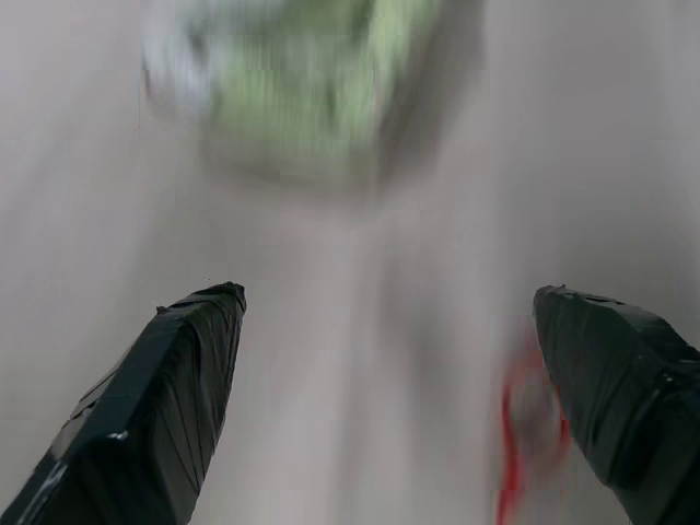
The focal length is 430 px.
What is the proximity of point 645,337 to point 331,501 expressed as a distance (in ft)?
0.41

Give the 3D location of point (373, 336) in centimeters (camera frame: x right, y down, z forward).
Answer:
(1.2, 3.1, 17.8)

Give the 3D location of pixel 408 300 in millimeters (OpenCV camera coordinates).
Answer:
(27, 16, 184)

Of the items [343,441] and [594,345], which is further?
[343,441]

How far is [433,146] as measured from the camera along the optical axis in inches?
8.10

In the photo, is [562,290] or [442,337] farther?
[442,337]

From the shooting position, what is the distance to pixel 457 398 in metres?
0.17

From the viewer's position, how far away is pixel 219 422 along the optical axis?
0.09 metres

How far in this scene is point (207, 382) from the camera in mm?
75

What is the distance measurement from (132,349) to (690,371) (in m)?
0.08

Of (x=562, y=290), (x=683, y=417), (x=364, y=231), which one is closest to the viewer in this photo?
(x=683, y=417)

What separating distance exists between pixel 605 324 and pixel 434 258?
4.60 inches

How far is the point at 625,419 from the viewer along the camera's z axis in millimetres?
68

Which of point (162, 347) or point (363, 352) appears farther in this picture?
point (363, 352)

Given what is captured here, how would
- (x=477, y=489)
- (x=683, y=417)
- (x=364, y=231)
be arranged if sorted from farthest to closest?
(x=364, y=231)
(x=477, y=489)
(x=683, y=417)

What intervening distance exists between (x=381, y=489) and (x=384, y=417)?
0.03 metres

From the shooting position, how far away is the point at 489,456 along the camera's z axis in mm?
157

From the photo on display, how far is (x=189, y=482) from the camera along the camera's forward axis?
6.8 centimetres

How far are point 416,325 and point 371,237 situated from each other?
4.4cm

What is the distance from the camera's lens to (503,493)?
0.490ft

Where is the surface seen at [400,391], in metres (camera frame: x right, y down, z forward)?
(0.022, 0.051, 0.169)

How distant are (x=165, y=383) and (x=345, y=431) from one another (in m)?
0.12

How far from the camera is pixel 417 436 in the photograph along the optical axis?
0.16 m
